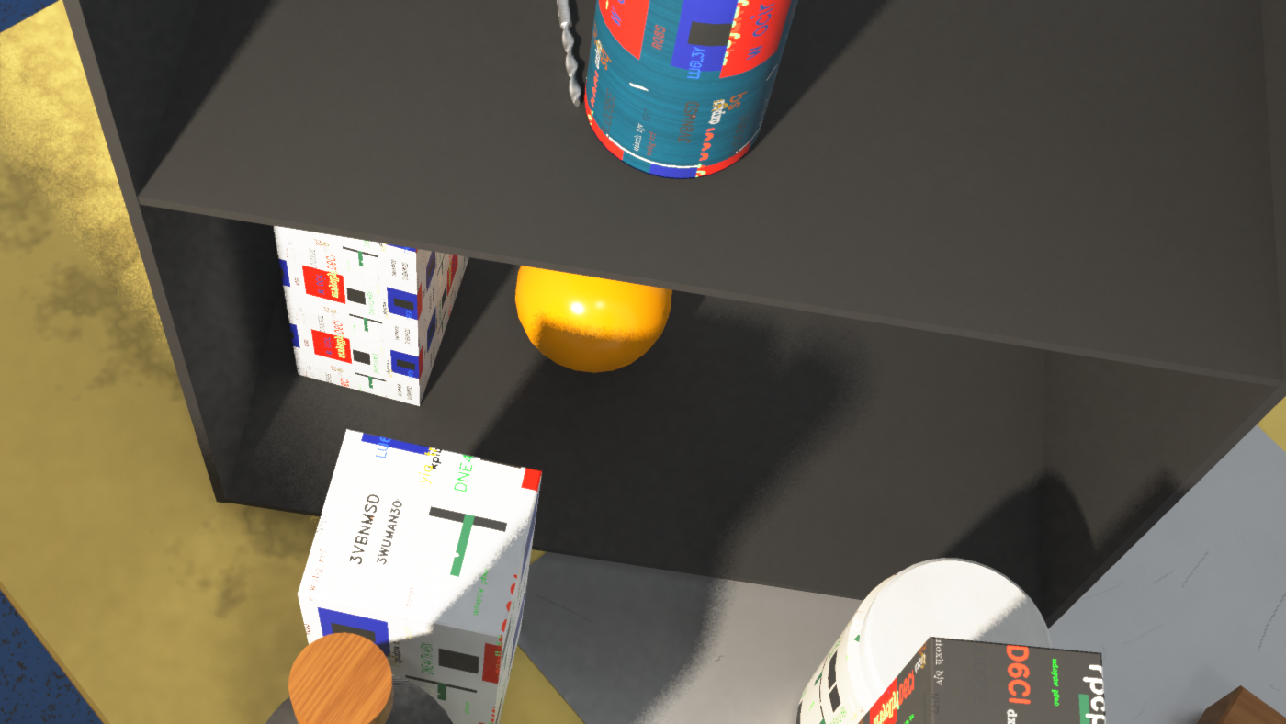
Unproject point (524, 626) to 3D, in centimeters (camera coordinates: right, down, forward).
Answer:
(-5.7, 12.8, 82.1)

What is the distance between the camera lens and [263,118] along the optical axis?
60.6 centimetres

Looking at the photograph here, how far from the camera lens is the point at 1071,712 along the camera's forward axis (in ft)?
1.696

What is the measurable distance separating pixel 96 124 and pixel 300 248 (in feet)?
0.808

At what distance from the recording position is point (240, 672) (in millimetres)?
799

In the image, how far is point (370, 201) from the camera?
0.595 m

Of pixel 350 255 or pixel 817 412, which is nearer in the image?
pixel 350 255

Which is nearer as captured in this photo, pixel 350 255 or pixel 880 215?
pixel 880 215

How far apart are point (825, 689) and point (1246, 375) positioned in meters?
0.241

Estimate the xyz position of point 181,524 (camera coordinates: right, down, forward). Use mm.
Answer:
(-225, 79, 829)

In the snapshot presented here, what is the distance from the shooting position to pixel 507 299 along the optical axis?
0.895 m

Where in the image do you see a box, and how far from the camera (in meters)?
(426,566), 0.624 meters

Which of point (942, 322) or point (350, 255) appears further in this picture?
point (350, 255)

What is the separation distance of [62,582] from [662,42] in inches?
17.35

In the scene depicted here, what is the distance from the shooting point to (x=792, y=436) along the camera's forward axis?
2.877ft

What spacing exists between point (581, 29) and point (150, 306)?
34.9 centimetres

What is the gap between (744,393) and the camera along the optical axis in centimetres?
88.5

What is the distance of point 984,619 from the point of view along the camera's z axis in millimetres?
698
